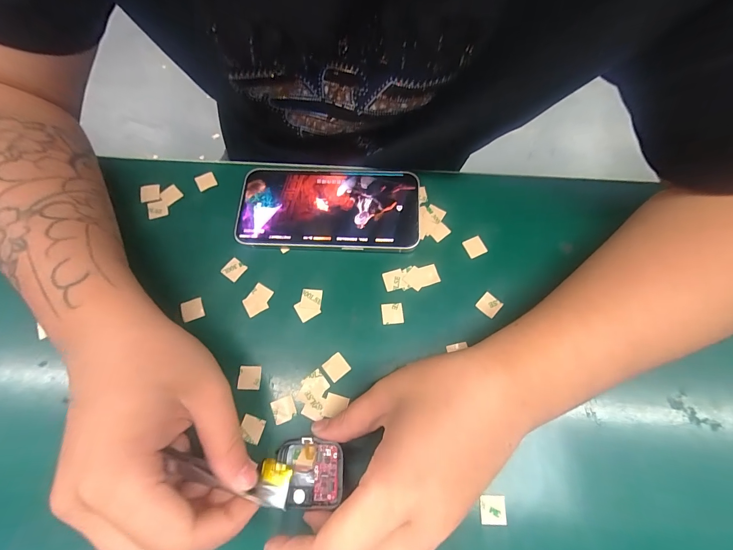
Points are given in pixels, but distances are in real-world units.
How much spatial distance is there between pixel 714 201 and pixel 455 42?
19.4 centimetres

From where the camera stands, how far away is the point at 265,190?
27.7cm

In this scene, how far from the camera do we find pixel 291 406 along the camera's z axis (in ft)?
0.735

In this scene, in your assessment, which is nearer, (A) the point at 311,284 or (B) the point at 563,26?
(B) the point at 563,26

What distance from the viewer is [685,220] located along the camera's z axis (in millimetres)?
219

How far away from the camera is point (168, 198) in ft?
0.928

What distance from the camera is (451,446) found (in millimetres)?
158

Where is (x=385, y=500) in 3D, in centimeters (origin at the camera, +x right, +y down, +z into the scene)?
(0.8, 9.7, 14.3)

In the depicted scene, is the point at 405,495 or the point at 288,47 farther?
the point at 288,47

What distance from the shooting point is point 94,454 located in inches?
5.46

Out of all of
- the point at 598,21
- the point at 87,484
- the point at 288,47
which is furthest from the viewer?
the point at 288,47

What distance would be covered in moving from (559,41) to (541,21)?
0.57 inches

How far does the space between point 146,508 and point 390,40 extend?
0.875 feet

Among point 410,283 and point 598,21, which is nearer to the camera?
point 598,21

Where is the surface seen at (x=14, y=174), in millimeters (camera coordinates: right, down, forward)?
(-218, -62, 207)

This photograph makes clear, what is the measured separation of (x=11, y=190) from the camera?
0.200 metres

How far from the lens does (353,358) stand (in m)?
0.236

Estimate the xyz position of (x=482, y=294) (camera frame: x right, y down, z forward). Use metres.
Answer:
(0.088, 0.015, 0.253)

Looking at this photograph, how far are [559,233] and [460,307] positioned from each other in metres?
0.106

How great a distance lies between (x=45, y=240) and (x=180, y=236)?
0.289 feet

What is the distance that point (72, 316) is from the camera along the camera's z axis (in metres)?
0.179

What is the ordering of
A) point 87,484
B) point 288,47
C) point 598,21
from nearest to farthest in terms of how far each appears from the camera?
point 87,484 < point 598,21 < point 288,47

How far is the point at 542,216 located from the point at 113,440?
31.3cm
